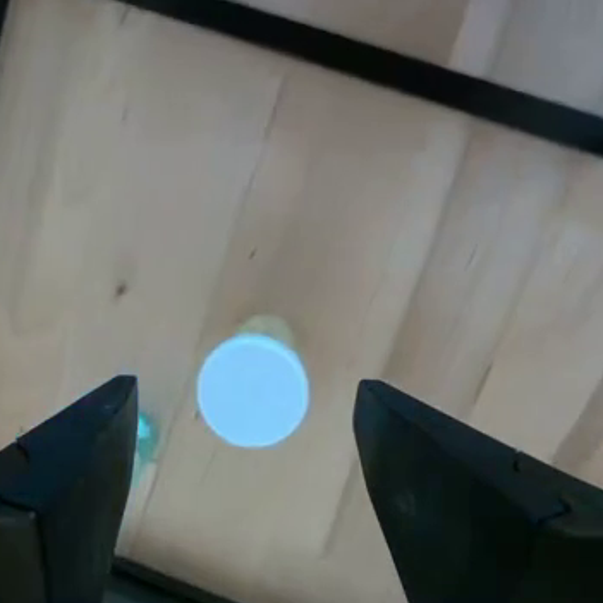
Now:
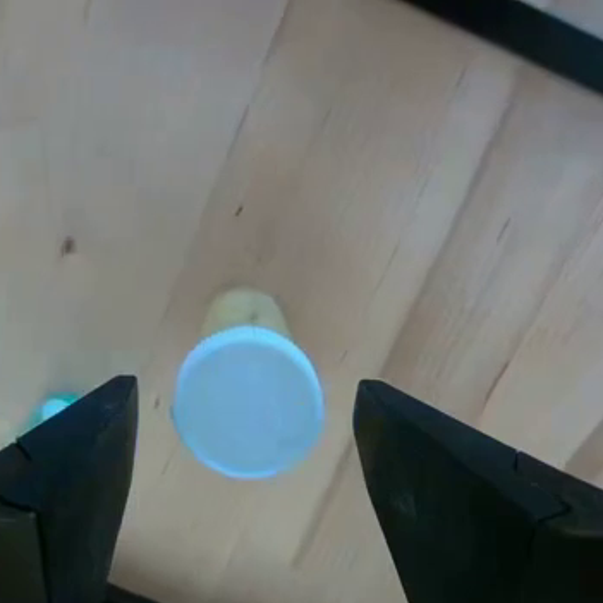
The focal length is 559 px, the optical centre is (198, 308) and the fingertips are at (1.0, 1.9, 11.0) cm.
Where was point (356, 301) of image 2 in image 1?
[354, 318]
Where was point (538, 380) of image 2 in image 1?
[521, 377]
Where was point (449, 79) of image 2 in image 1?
[413, 138]
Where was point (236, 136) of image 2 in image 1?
[245, 197]
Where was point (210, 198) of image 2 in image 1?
[228, 245]
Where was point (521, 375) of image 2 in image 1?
[505, 373]
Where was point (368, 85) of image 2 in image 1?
[349, 148]
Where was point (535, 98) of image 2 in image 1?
[485, 146]
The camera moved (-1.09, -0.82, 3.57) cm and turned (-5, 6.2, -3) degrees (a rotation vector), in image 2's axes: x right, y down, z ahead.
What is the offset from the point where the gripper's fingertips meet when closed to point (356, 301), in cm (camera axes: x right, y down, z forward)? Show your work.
Match in image 1: (354, 318)
Lens distortion: small
Without the rotation = (354, 318) rotated by (5, -6.2, 3) degrees = (291, 276)
Parallax in x = 291 - 356 = -65 px
Pixels from centre = 291 - 198 = 93 px
Depth = (focal length * move right - pixels from centre * move ahead) / parallax = (559 * (-1.09) - 93 * 3.57) / (-65) = (-609.31 - 332.01) / (-65) = -941.32 / (-65) = 14.5 cm
Right of the camera = (x - centre x) * depth / focal length = (356 - 198) * 14.5 / 559 = 4.1 cm
Down from the camera = (y - centre y) * depth / focal length = (301 - 308) * 14.5 / 559 = -0.2 cm
From the fingertips = (right, down, depth) - fingertips = (4.1, -0.2, 14.5) - (1.0, 1.9, 11.0) = (3.1, -2.1, 3.5) cm
Would the fingertips close on that exact spot? no
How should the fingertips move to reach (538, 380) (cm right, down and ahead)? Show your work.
Match in image 1: (521, 377)
Lens distortion: small
Without the rotation = (521, 377) rotated by (5, -6.2, 3) degrees = (440, 340)
Parallax in x = 440 - 538 = -98 px
Pixels from centre = 440 - 198 = 242 px
Depth = (focal length * move right - pixels from centre * move ahead) / parallax = (559 * (-1.09) - 242 * 3.57) / (-98) = (-609.31 - 863.94) / (-98) = -1473.25 / (-98) = 15.0 cm
Right of the camera = (x - centre x) * depth / focal length = (538 - 198) * 15.0 / 559 = 9.1 cm
Down from the camera = (y - centre y) * depth / focal length = (380 - 308) * 15.0 / 559 = 1.9 cm
From the fingertips = (right, down, depth) - fingertips = (9.1, 1.9, 15.0) - (1.0, 1.9, 11.0) = (8.1, 0.0, 4.0) cm
Would the fingertips close on that exact spot? no
